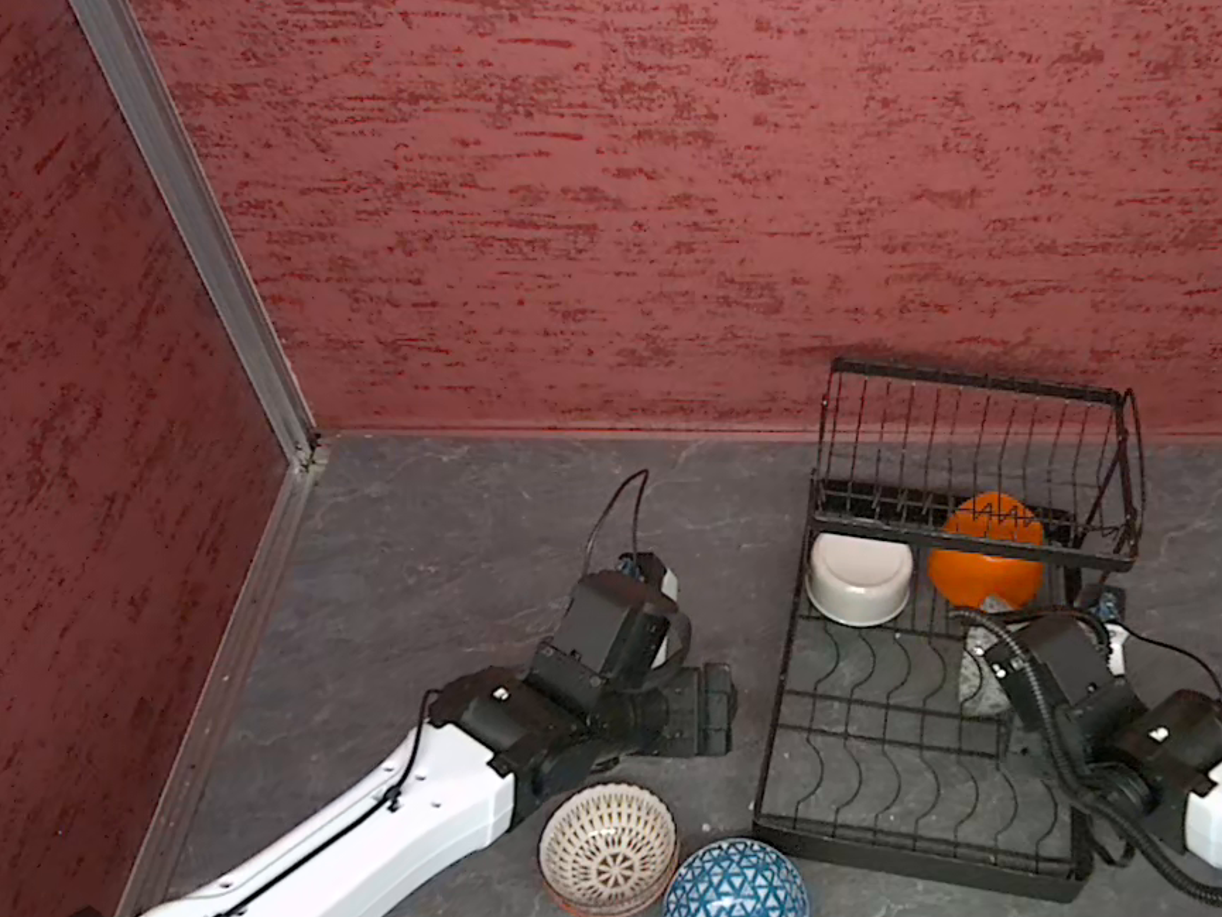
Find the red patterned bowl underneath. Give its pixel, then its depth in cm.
(584, 909), 81.8 cm
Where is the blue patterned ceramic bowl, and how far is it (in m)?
(736, 914), 0.843 m
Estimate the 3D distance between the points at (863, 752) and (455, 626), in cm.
44.1
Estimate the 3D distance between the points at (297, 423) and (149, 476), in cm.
27.6
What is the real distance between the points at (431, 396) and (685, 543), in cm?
36.7
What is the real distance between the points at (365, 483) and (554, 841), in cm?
54.8
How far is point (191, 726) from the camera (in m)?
1.038
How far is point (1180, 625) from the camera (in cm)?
107.8
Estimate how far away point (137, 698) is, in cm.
95.3
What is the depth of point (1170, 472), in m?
1.217
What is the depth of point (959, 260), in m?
1.074
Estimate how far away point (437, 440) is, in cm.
123.9
